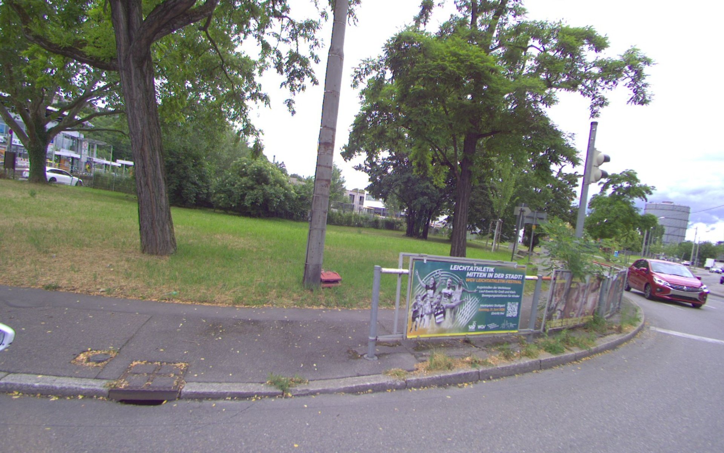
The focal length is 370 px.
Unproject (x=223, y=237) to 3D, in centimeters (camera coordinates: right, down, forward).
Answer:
(-420, 3, 1114)

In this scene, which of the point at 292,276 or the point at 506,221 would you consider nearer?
the point at 292,276

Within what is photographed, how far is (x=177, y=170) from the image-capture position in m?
24.4

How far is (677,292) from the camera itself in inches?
513

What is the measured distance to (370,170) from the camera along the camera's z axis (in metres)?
28.7

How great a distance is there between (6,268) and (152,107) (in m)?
3.32

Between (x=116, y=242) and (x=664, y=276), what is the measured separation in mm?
17116

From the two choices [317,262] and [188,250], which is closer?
[317,262]

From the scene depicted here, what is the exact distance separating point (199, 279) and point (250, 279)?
0.84 m

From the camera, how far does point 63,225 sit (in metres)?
8.88

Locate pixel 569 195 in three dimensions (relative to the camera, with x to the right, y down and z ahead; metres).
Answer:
(23.39, -4.50, 42.32)

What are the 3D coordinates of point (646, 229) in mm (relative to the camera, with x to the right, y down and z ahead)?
(38950, -911, 51179)

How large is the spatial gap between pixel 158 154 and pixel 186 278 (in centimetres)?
257

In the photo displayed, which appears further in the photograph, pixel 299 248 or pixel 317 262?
pixel 299 248

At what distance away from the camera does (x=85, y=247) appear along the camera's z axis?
7084 mm

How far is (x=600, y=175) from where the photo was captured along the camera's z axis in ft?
21.8

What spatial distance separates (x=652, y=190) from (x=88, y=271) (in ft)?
209

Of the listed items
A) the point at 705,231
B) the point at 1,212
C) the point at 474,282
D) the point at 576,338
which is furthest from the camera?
the point at 705,231

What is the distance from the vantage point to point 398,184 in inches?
985

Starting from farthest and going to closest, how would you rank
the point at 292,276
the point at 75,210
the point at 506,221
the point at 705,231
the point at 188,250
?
the point at 705,231 > the point at 506,221 > the point at 75,210 > the point at 188,250 > the point at 292,276

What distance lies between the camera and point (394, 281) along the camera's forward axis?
307 inches

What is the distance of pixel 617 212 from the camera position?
165ft

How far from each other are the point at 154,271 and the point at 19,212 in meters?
7.39
